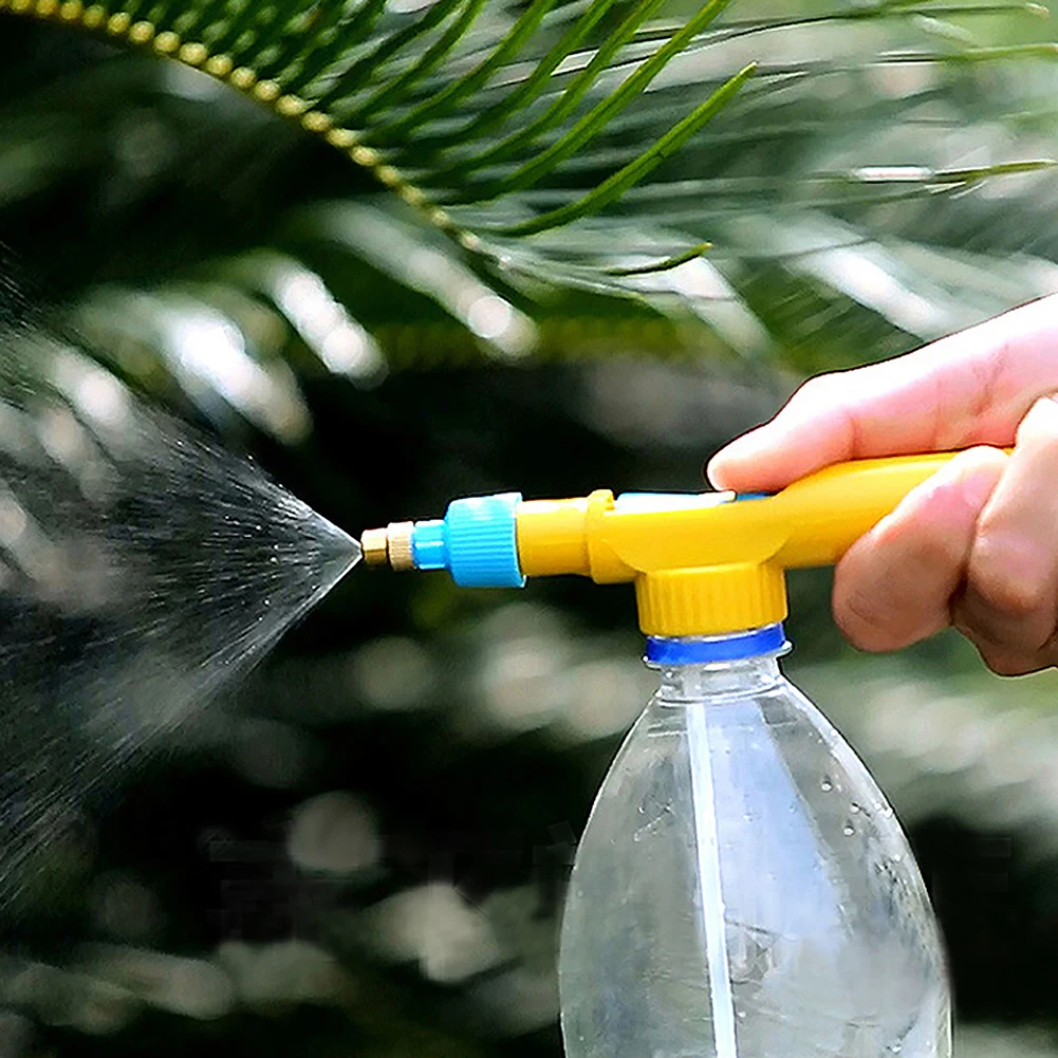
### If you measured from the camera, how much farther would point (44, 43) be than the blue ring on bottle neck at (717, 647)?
Estimated 0.173 metres.

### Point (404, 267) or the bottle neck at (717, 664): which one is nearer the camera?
The bottle neck at (717, 664) is nearer the lens.

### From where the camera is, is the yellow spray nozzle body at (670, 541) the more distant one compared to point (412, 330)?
no

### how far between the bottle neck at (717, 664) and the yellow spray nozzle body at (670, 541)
Best guess: 0.032 metres.

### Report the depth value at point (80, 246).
It's about 0.661 metres away.

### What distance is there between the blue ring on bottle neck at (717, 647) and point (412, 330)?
Approximately 0.209 metres.

